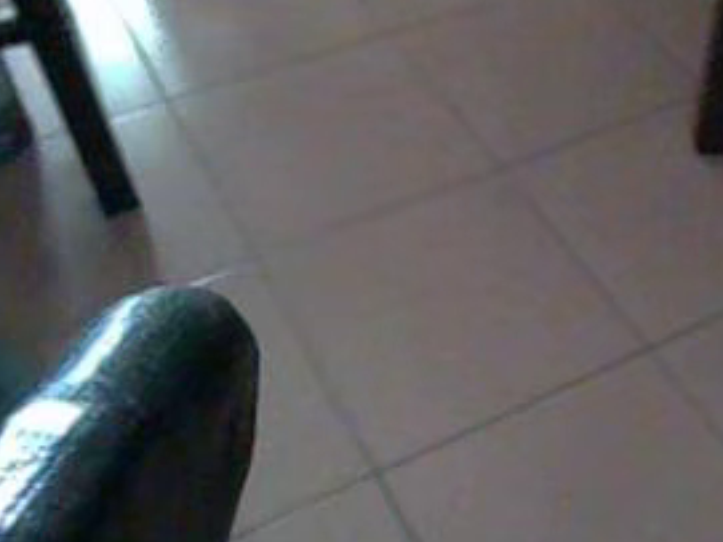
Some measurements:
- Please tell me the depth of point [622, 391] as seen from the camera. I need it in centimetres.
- 97 centimetres.
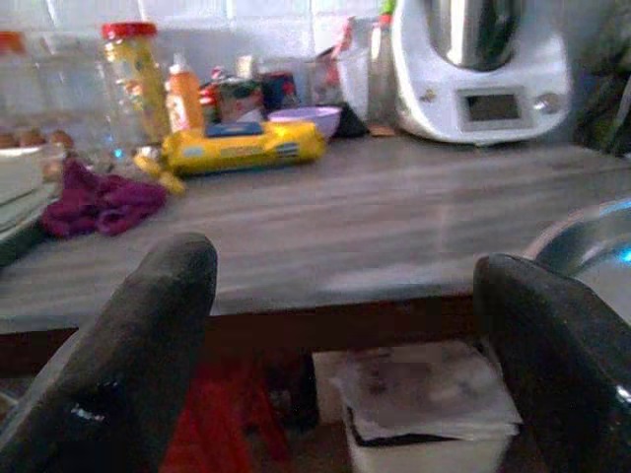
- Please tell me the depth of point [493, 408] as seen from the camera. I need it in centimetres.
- 75 centimetres.
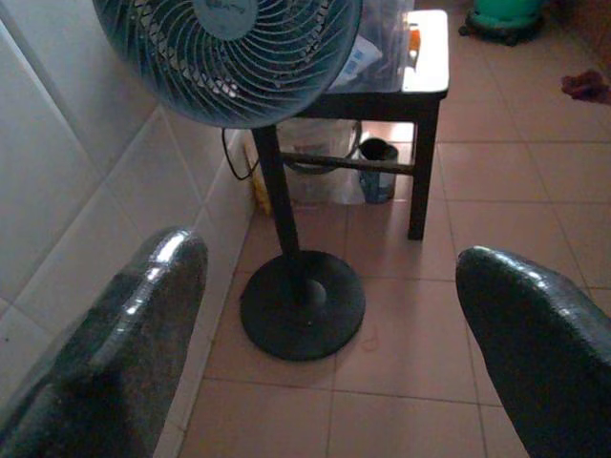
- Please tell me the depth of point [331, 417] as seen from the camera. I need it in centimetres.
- 77 centimetres.
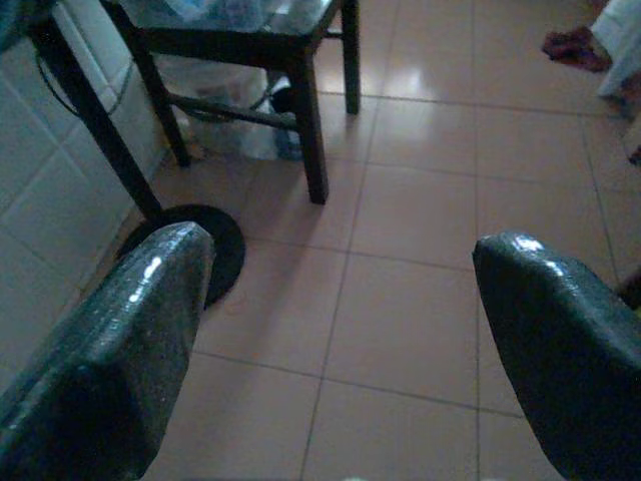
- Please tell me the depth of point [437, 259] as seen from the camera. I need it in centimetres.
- 88 centimetres.
